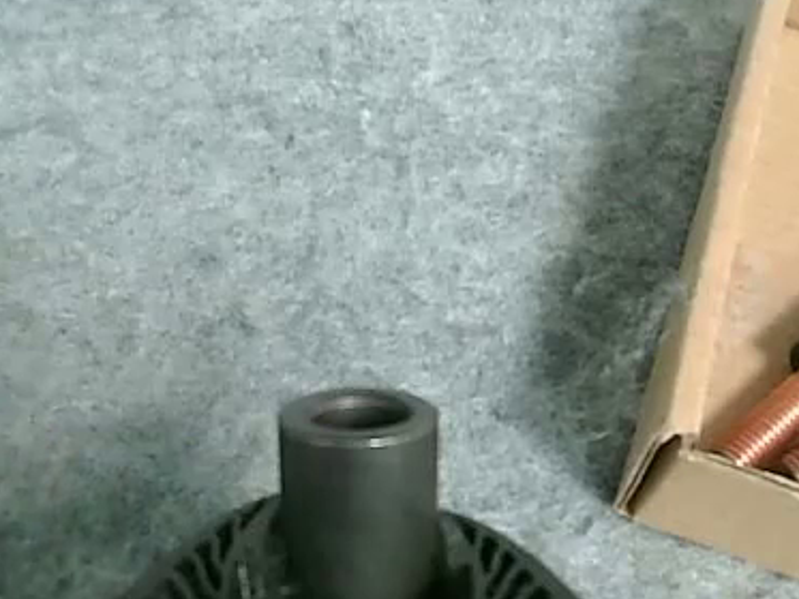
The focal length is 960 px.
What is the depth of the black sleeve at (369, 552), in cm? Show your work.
True span ≈ 1.9 cm
Edges: (284, 555), (442, 550)
Span in the image = √((442 − 284)² + (555 − 550)²) = 158 px
Depth = focal length × true span ÷ span in the image = 960 × 1.9 ÷ 158 = 11.5 cm
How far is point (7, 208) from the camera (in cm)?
21.2
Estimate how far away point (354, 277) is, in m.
0.21
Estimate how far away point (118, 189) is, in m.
0.22
